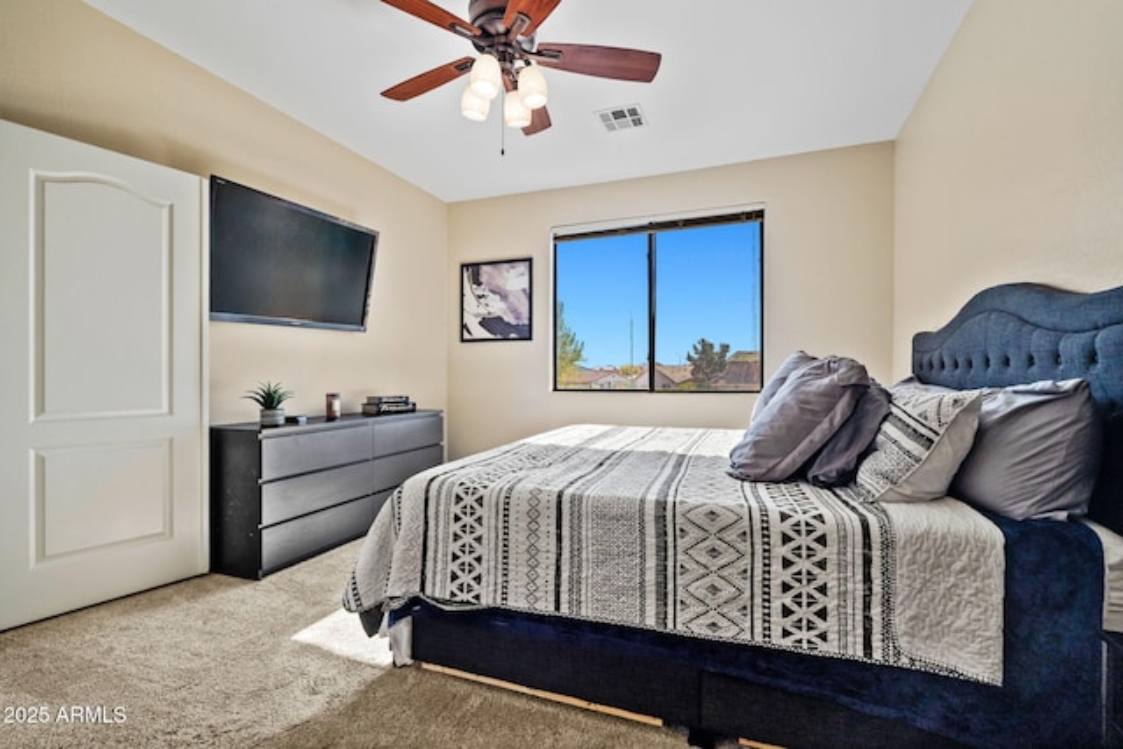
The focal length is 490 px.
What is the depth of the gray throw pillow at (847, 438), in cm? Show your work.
Opposite edges: (889, 392), (817, 486)
True size ≈ 39.6 cm
Apparent size = sqrt((889 - 817)^2 + (486 - 392)^2) = 118 px
Distance = focal length * true size / apparent size = 490 * 39.6 / 118 = 164.4 cm
